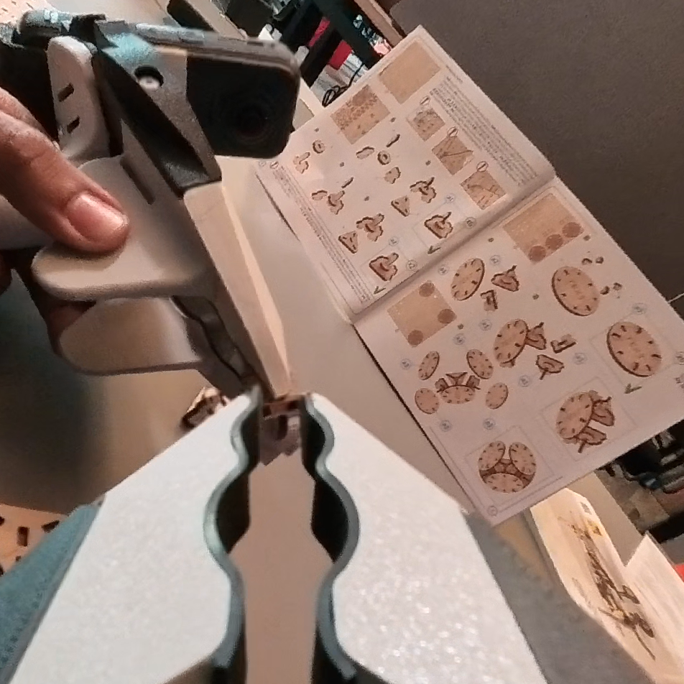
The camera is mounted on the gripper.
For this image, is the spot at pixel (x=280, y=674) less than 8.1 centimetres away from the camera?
Nope
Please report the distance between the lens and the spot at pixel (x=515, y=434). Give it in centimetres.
Roughly 40.1 centimetres.
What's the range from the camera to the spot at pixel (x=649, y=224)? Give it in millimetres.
Around 437 millimetres.
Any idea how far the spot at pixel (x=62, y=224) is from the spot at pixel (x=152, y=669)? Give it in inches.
roughly 5.3 inches
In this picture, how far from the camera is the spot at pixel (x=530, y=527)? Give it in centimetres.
Depth: 43.7 centimetres.
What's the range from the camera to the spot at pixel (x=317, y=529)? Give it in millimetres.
It's 110 millimetres away.
